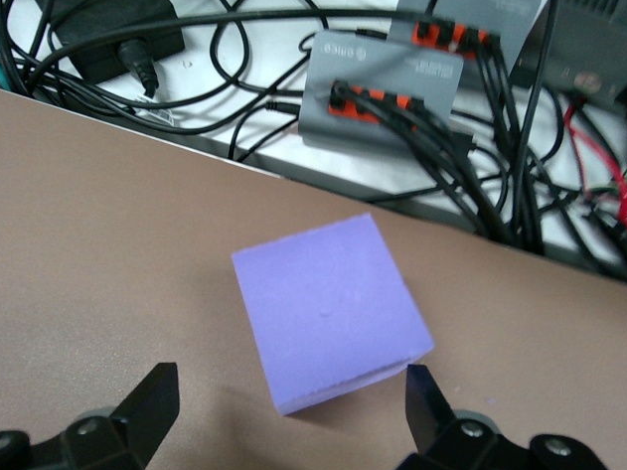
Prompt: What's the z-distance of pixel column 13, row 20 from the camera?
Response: 31.6 cm

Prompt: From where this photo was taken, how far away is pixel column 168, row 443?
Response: 17.3 cm

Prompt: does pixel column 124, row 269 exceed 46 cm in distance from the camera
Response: no

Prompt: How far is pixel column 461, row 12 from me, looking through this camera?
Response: 26.5 cm

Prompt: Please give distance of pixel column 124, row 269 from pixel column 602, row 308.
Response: 26.6 cm

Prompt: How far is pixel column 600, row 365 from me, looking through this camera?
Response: 19.6 cm

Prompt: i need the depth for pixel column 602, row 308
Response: 21.1 cm

